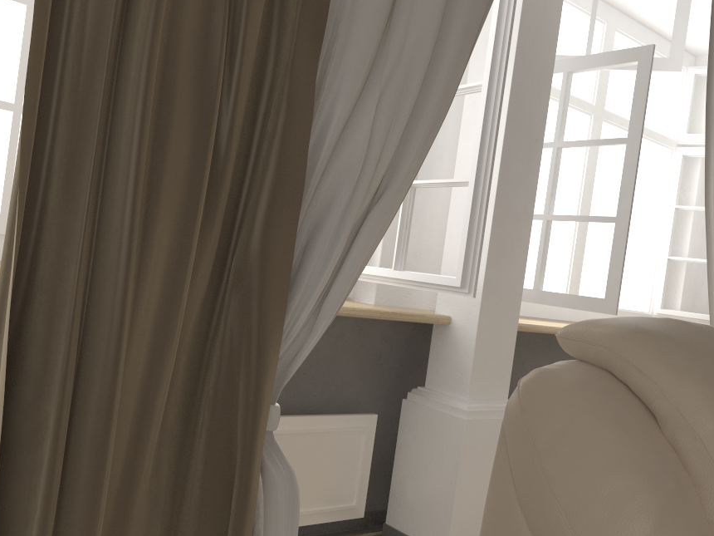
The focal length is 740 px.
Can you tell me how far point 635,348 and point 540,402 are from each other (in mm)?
185

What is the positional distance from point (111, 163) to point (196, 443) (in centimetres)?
56

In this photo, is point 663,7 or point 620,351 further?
point 663,7

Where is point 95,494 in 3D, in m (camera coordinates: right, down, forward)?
(-0.40, 0.35, 1.14)

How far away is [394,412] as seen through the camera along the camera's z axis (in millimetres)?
2654

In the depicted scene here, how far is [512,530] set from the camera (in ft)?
4.08

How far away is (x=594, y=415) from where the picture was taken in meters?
1.20

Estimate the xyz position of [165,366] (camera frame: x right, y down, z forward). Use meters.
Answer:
(-0.33, 0.17, 1.26)

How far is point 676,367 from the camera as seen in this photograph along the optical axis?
1196 mm

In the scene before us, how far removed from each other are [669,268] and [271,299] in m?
3.15

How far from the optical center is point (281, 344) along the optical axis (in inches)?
58.0

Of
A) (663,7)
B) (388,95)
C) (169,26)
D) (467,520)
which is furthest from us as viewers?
(663,7)

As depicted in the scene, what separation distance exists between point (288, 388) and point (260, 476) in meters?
0.92

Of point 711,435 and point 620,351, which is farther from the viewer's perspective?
point 620,351

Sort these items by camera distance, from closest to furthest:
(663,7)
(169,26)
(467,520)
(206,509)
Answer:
(169,26) → (206,509) → (467,520) → (663,7)

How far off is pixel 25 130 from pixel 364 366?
1.63 metres

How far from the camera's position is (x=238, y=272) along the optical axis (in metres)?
1.36

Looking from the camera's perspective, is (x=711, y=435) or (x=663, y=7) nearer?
(x=711, y=435)

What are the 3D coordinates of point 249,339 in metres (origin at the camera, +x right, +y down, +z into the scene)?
(-0.20, 0.13, 1.35)

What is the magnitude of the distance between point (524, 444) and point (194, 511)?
62 centimetres

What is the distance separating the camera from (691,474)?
114cm

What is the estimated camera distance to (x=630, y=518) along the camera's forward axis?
1.08 m

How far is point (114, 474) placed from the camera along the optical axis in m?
1.22
